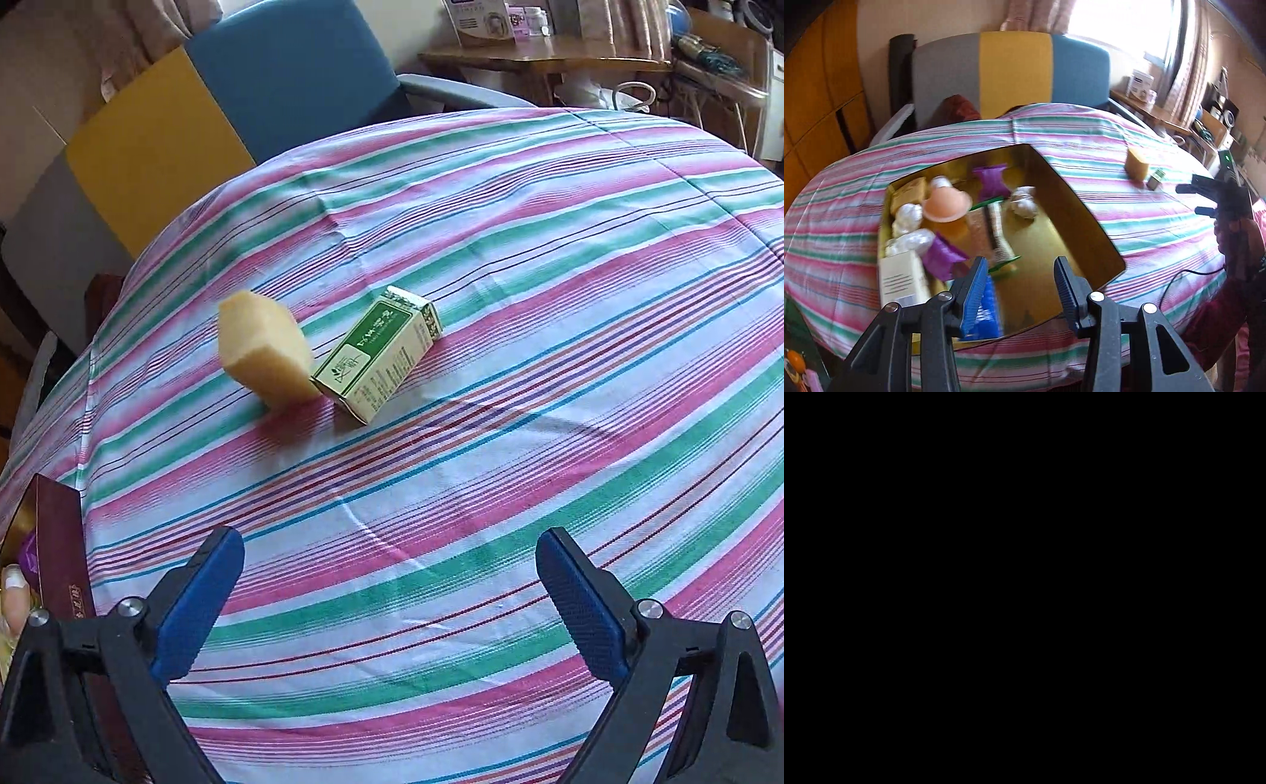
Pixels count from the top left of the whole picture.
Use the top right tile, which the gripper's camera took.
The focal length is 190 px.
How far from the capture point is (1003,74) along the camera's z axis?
805mm

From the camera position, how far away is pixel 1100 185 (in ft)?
1.18

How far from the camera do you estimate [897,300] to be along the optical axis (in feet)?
0.44

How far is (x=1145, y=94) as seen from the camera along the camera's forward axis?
38.74 inches

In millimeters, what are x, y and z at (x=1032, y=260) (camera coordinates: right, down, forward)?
(11, 86, 239)

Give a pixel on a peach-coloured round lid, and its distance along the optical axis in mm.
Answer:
(947, 205), 244 mm

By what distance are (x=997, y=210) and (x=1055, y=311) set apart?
0.15m

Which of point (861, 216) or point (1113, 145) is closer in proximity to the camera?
point (861, 216)

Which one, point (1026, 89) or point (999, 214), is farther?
point (1026, 89)

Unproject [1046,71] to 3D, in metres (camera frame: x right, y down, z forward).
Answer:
(0.118, -0.665, 0.820)

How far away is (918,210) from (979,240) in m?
0.11

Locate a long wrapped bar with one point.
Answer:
(998, 235)

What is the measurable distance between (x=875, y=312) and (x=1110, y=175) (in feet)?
1.67

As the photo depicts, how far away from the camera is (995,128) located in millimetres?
488

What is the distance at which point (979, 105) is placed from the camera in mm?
886

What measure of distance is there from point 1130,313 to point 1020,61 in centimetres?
103.4

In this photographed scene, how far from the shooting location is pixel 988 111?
0.91 meters

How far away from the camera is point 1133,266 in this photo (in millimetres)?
232

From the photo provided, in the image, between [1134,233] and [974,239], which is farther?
[1134,233]

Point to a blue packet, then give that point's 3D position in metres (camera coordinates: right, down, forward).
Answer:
[988,312], at (-0.036, 0.116, 0.159)
